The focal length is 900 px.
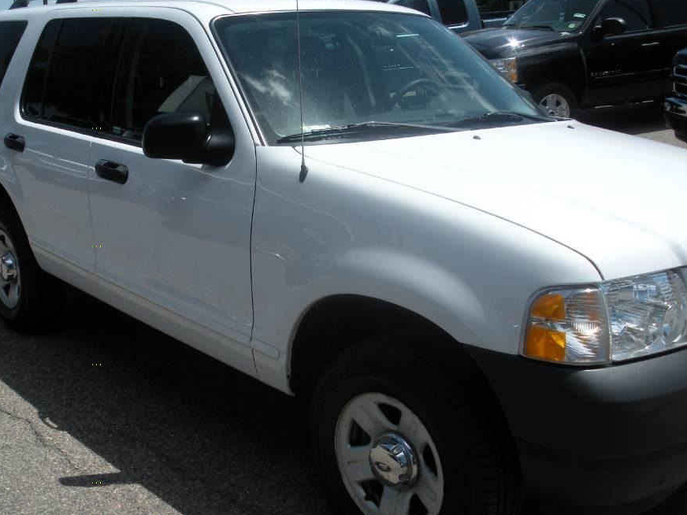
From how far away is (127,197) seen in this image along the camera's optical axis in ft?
12.7

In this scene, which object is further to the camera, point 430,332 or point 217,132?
point 217,132

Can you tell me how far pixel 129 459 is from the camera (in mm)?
3778

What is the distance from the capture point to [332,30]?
3.86 metres

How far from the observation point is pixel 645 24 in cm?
1198

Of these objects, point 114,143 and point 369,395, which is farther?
point 114,143

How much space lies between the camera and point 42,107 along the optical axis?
475 centimetres

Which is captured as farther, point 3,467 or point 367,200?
point 3,467

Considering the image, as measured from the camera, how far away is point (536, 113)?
414 centimetres

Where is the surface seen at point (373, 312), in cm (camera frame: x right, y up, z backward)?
(10, -18, -294)

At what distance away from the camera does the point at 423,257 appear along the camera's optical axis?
2.66 metres

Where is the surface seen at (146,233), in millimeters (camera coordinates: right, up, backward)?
(-837, 102, -3802)

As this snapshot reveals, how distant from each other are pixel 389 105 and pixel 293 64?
43 centimetres

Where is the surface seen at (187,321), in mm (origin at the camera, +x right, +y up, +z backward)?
(-643, -264, -3682)

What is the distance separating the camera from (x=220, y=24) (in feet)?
12.0

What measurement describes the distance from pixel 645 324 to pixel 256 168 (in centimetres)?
149

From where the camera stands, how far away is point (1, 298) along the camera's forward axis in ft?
17.8

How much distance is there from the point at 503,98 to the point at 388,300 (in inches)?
66.8

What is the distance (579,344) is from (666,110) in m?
7.06

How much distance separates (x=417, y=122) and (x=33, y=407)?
231cm

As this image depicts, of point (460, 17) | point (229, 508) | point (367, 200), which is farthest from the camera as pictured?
point (460, 17)

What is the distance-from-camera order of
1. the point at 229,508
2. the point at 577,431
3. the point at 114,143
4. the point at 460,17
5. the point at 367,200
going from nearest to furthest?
the point at 577,431, the point at 367,200, the point at 229,508, the point at 114,143, the point at 460,17

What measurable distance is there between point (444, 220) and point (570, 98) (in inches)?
363
